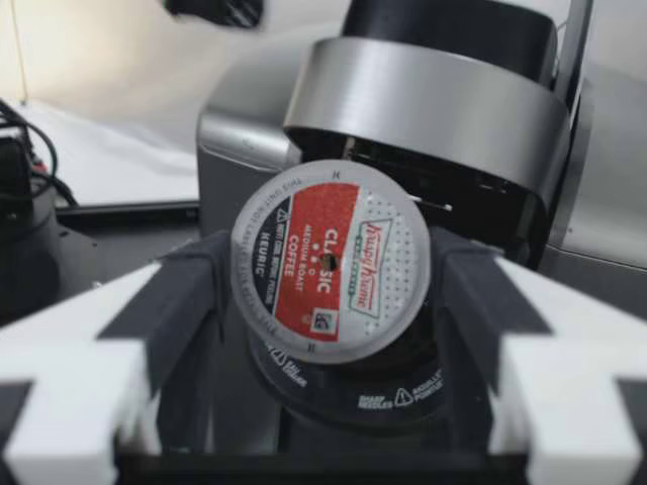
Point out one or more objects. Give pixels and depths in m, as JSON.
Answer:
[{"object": "capsule", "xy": [329, 262], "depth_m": 0.125}]

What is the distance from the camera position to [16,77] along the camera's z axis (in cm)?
92.1

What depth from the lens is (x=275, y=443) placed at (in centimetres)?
41.9

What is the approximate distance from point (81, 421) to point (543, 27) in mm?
211

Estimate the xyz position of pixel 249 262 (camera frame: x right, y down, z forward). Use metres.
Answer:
(-0.014, 0.002, 0.127)

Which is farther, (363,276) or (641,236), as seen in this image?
(641,236)

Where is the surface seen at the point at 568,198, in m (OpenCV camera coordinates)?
(0.107, -0.023, 0.278)

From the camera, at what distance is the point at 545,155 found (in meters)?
0.215

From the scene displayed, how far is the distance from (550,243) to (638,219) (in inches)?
1.59

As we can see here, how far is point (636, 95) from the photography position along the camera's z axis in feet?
1.129

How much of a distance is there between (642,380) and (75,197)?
0.763 metres

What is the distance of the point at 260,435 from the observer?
42.0 cm

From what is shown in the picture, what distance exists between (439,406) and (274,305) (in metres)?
0.112

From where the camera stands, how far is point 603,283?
0.921 ft

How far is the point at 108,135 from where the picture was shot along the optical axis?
898 mm

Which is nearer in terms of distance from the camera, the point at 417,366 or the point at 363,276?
the point at 363,276

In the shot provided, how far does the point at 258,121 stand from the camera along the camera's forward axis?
30.2 centimetres

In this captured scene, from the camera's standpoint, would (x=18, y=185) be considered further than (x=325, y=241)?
Yes
